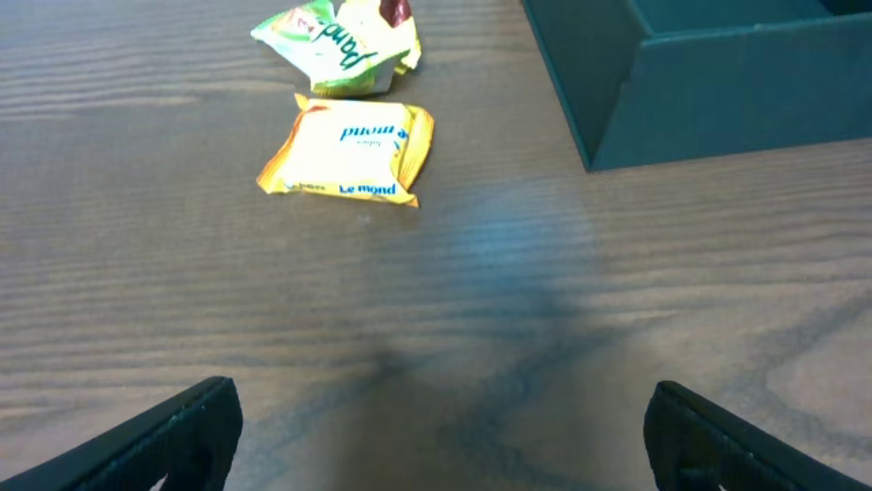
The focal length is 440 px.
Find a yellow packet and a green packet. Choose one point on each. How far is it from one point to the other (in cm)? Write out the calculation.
Yellow packet: pixel (352, 152), depth ~ 21.7 cm
Green packet: pixel (346, 60), depth ~ 23.6 cm
Difference across the image ~ 5.4 cm
Depth difference = 23.6 - 21.7 = 1.9 cm
Distance = sqrt(difference across the image**2 + depth difference**2) = sqrt(5.4**2 + 1.9**2) = 5.7 cm
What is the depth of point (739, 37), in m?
0.17
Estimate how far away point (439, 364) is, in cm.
18.7
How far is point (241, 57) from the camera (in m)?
0.30
